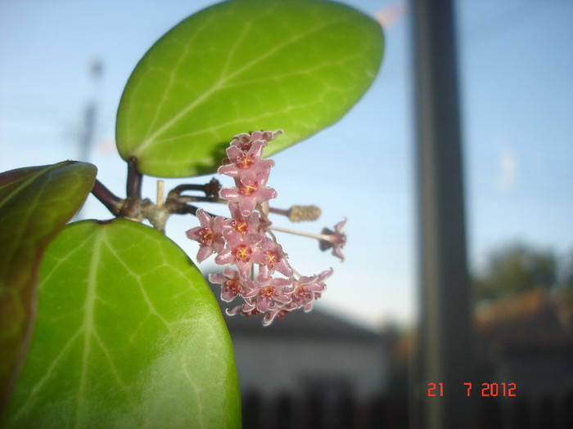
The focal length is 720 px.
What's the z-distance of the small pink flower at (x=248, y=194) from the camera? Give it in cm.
17.4
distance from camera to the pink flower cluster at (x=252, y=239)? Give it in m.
0.173
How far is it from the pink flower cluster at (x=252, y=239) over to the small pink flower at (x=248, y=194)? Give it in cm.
1.1
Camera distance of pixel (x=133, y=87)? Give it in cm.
17.9
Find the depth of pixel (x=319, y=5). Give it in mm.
184
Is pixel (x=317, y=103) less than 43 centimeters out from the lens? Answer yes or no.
yes
